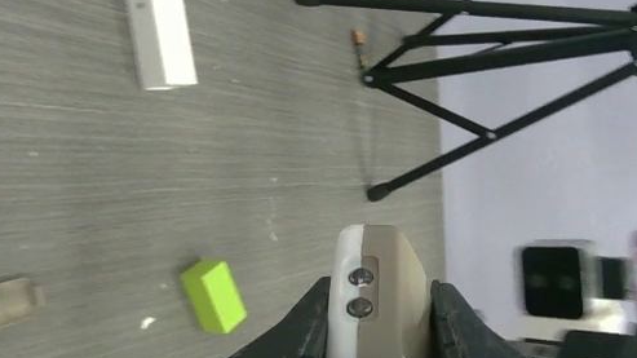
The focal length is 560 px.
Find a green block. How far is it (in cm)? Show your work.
Pixel: (207, 278)
Opposite edges: (199, 261), (229, 333)
Span in the image = sqrt((229 - 199)^2 + (333 - 261)^2) = 78 px
Actual span: about 5.8 cm
Distance = focal length * actual span / span in the image = 560 * 5.8 / 78 = 41.6 cm
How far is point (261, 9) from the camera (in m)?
0.490
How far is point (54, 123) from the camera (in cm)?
33.0
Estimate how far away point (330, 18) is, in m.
0.582
